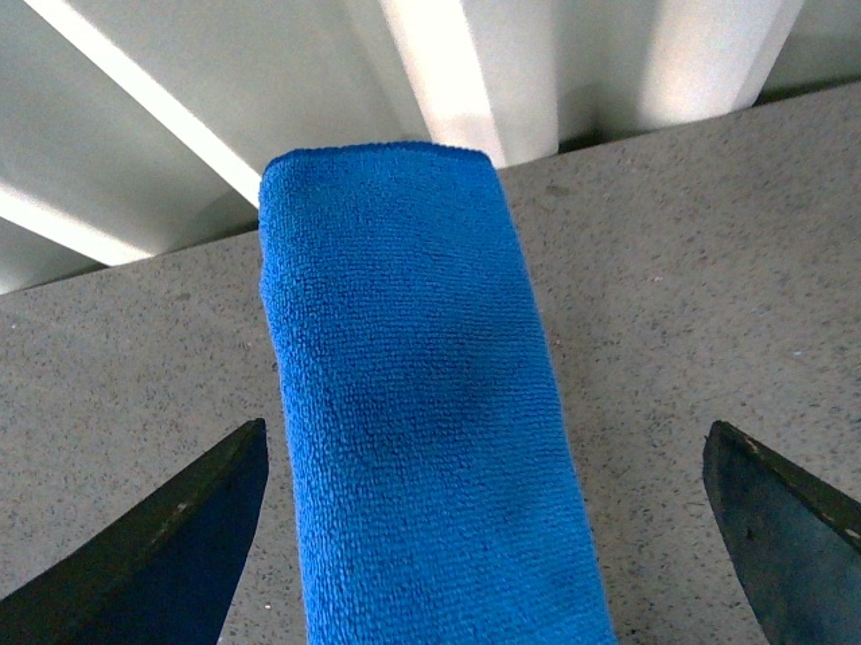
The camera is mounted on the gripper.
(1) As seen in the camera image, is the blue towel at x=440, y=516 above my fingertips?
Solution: no
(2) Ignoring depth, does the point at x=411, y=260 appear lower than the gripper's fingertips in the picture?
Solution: no
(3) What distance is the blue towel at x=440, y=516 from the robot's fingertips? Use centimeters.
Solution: 7
